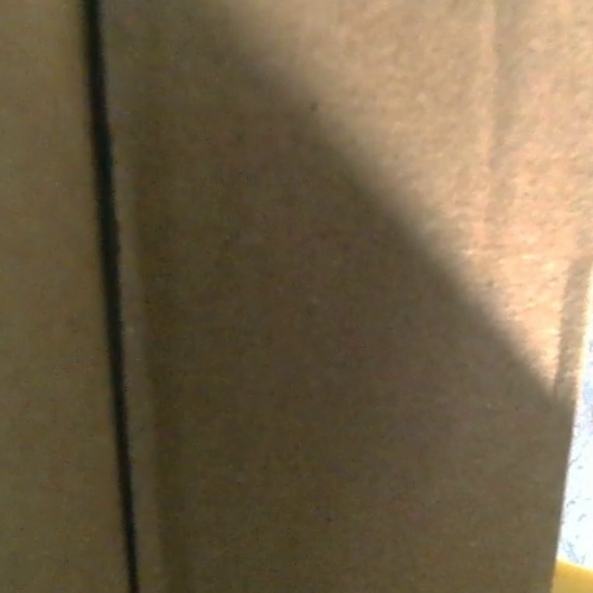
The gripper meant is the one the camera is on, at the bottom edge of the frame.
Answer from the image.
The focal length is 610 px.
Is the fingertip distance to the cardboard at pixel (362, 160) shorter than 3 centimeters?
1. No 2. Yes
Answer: 1
